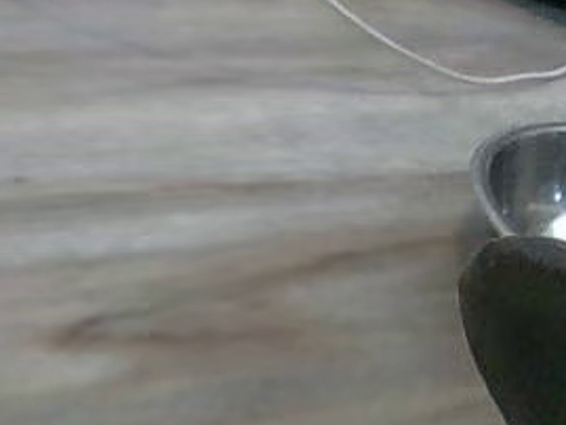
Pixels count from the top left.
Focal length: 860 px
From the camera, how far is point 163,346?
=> 8.4 in.
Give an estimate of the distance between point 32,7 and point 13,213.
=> 8.0 in.
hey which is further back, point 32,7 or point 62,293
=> Point 32,7.
